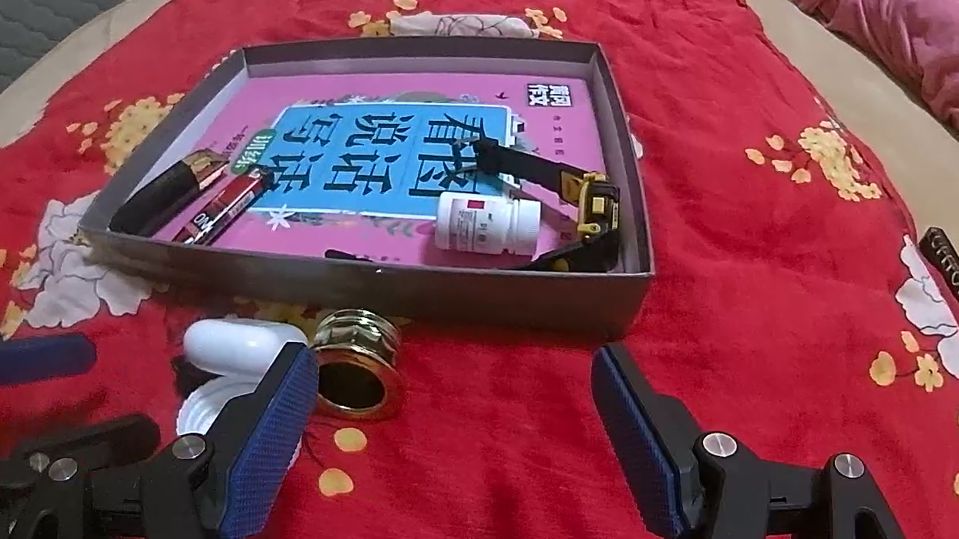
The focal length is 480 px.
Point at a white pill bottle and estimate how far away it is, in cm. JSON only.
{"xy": [473, 222], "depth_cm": 20.9}
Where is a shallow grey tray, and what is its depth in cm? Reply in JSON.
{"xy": [584, 302], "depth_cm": 18.7}
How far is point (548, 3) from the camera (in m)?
0.466
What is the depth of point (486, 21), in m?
0.405
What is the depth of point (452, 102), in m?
0.330
